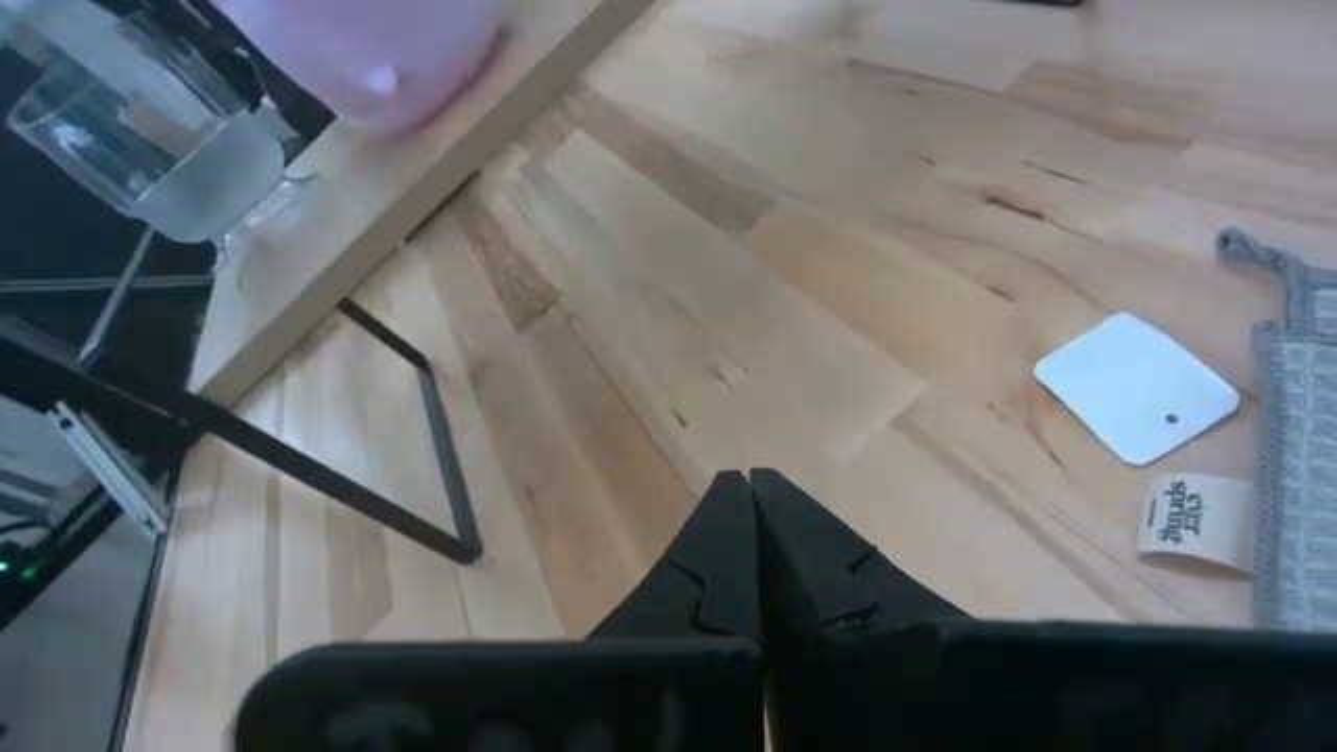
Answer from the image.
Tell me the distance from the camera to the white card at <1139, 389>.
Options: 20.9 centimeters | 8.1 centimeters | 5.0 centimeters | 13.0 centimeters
20.9 centimeters
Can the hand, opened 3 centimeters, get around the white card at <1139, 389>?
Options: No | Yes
No
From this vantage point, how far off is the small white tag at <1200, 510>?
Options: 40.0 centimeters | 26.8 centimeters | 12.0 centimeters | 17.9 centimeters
17.9 centimeters
